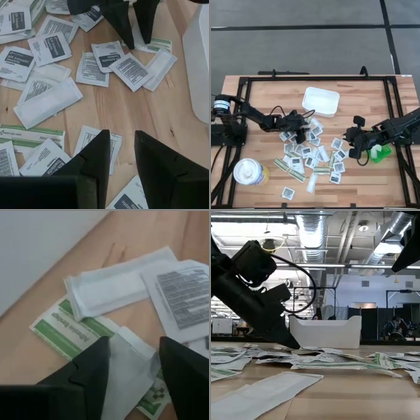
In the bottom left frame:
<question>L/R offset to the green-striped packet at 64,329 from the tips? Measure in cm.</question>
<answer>Estimate: 4.0 centimeters left.</answer>
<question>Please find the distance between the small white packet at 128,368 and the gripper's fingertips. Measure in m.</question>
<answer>0.013 meters in a straight line.</answer>
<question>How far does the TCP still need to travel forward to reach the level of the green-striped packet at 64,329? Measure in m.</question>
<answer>Roughly 0.006 meters.</answer>
